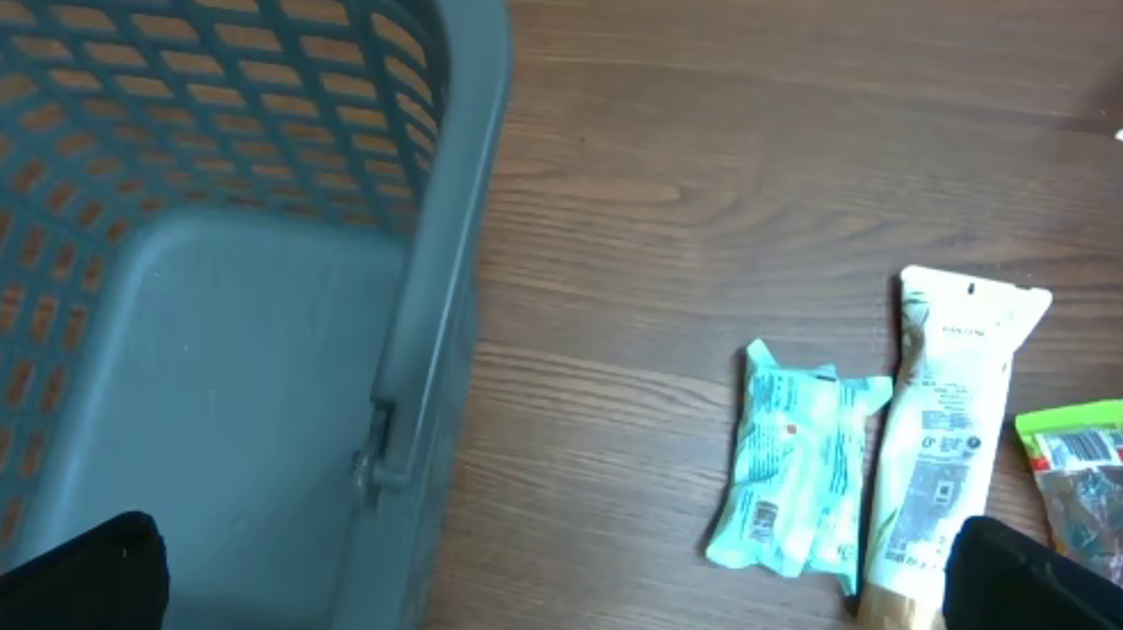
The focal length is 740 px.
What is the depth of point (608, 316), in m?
0.465
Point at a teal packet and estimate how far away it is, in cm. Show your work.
Pixel: (795, 498)
Edges: (780, 574), (822, 368)
Size in pixels = sqrt((822 - 780)^2 + (574 - 368)^2) = 210 px
Actual size: about 11.4 cm
Distance = focal length * actual size / size in pixels = 740 * 11.4 / 210 = 40.2 cm
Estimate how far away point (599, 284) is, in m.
0.471
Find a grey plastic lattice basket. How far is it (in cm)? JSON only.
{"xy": [160, 78], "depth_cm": 32.1}
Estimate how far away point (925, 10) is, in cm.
50.8
